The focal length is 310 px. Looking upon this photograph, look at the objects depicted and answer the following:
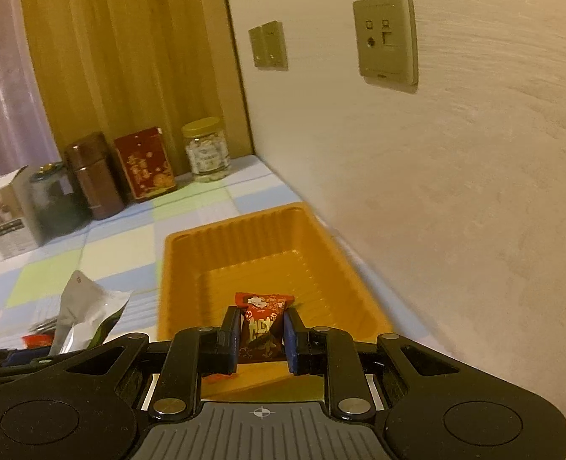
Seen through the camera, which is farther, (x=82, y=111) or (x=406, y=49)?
(x=82, y=111)

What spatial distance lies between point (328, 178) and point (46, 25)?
0.748 meters

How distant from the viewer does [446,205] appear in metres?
0.259

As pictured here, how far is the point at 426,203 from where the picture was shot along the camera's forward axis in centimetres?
28.6

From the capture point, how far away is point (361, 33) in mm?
273

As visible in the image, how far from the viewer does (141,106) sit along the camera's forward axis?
26.76 inches

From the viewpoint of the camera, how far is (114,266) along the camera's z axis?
1.670ft

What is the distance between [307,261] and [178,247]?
18.5 cm

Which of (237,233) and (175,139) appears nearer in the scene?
(237,233)

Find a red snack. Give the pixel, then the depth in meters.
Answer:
[262,327], 0.131 meters

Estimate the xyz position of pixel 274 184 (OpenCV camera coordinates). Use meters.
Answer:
(-0.017, -0.100, 0.685)

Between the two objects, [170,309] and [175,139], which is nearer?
[170,309]

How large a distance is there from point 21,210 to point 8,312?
254mm

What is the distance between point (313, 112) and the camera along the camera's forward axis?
454 millimetres

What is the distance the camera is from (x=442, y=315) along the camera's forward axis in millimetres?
299

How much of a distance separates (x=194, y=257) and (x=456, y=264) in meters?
0.346

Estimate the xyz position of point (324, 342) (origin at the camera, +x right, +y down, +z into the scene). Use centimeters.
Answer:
(1.3, 3.5, 9.4)

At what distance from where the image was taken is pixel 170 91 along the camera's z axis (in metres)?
0.691
